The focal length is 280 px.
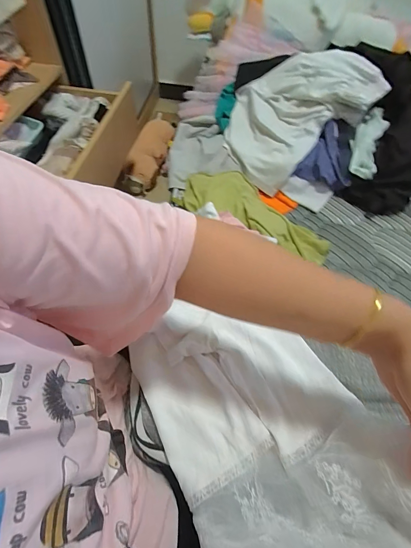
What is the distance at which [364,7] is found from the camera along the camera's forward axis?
1120mm

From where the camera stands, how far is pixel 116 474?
0.903ft

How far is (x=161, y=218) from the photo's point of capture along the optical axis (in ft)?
0.825

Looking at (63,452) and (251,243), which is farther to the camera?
(251,243)

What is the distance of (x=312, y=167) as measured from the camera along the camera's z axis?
2.047ft

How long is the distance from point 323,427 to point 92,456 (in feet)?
0.888

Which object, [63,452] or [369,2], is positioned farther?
[369,2]

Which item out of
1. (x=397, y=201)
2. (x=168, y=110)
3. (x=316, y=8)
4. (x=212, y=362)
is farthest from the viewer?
(x=168, y=110)

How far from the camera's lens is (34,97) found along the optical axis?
2.956ft

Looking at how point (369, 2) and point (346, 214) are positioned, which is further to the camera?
point (369, 2)

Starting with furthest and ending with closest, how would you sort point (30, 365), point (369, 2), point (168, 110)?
point (168, 110)
point (369, 2)
point (30, 365)

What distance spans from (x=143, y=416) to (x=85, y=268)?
0.271 metres

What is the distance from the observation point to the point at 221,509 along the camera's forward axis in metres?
0.321

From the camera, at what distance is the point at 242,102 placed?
710 millimetres

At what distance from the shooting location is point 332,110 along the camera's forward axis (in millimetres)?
628

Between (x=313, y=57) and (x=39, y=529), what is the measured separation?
937 mm

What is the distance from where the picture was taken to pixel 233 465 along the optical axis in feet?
1.148

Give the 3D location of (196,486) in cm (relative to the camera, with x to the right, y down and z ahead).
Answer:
(-1.0, 25.1, 33.2)

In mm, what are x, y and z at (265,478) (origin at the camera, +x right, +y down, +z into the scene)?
(72, 245, 336)

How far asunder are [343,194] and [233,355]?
47.4 cm

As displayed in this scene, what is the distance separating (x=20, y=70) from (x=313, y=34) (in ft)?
3.217

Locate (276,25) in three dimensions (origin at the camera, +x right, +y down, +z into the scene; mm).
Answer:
(231, -806, 909)

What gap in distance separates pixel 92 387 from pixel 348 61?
874mm
